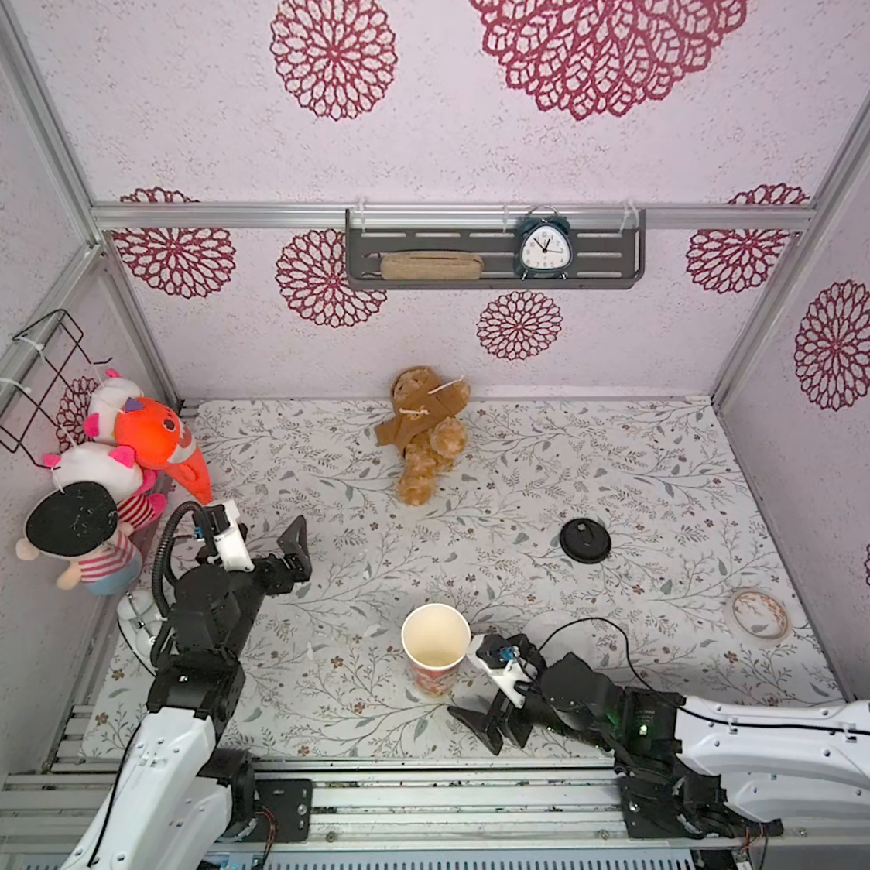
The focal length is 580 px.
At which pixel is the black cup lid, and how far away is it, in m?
(584, 540), 1.007 m
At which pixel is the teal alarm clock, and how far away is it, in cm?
(545, 248), 91.6 cm
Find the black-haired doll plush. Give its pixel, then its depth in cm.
(83, 523), 78.4 cm
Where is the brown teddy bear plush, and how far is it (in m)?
(425, 420), 1.091 m
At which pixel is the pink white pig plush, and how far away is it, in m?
(97, 459), 0.858 m
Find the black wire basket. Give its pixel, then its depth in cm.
(24, 406), 76.8 cm
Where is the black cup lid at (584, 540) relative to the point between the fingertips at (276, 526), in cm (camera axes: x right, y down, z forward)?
48.8, 4.9, 20.1
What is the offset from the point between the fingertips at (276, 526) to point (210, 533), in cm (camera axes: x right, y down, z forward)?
-3.9, -1.0, -14.8
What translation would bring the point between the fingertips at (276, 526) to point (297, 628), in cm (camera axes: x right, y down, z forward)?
0.5, 17.6, 11.1
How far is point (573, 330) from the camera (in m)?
1.161
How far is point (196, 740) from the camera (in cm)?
54.8
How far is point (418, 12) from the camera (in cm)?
75.3
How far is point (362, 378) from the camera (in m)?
1.244
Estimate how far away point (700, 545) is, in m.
1.019
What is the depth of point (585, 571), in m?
0.982
